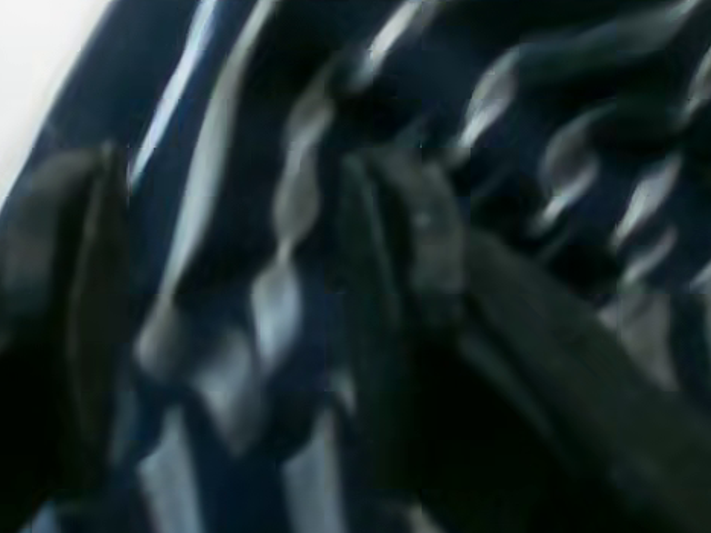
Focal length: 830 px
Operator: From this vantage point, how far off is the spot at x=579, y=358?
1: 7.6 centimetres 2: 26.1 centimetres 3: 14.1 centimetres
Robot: 1
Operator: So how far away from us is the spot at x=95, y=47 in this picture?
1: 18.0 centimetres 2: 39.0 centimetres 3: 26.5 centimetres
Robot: 1
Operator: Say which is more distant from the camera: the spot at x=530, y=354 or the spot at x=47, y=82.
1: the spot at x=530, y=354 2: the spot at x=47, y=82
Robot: 2
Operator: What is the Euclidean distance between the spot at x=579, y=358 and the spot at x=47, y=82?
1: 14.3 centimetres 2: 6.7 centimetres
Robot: 1
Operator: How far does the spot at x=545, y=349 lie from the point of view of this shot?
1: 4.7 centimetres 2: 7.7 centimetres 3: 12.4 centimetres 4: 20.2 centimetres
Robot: 2
